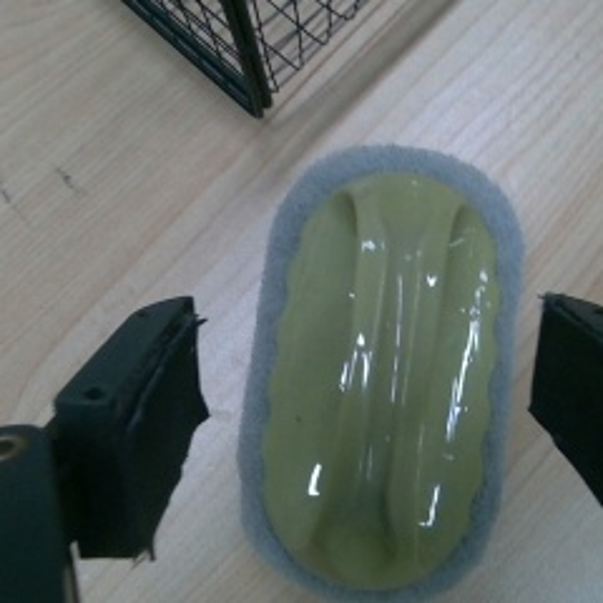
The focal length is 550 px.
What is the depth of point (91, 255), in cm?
19.5
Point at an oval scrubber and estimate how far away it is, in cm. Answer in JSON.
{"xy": [375, 400], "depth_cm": 14.0}
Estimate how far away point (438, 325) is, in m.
0.144
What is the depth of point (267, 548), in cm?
17.1
